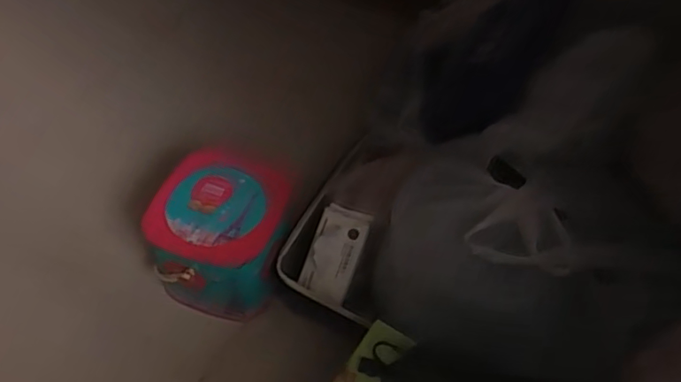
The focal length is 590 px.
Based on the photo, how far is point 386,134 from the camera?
1.393 metres

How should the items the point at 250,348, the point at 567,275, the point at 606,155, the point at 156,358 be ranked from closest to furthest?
the point at 567,275
the point at 606,155
the point at 250,348
the point at 156,358

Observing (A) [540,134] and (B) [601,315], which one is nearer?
(B) [601,315]

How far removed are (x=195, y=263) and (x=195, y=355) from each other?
292mm

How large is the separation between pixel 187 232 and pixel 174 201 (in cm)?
8.7

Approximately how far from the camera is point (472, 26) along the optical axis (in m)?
1.317

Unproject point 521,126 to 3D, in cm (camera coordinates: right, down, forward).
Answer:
(31.8, -11.4, 103.4)

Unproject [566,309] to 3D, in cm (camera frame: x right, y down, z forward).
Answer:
(35.2, 18.5, 91.6)

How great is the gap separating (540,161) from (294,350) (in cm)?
57.0

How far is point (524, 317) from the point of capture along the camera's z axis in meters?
0.955

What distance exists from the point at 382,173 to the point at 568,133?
1.246 ft

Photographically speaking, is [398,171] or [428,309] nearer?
[428,309]

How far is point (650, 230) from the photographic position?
93.1 cm

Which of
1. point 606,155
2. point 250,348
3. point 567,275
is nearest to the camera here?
point 567,275

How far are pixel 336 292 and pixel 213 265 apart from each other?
0.896ft

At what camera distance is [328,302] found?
1141mm

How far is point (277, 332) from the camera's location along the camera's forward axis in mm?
1154

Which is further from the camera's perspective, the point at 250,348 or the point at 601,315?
the point at 250,348

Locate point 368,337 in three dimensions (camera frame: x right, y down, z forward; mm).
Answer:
(46, 243, 976)

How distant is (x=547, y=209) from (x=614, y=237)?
114mm

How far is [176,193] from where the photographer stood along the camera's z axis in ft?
3.849

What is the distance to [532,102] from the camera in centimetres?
103.5

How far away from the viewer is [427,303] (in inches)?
40.29
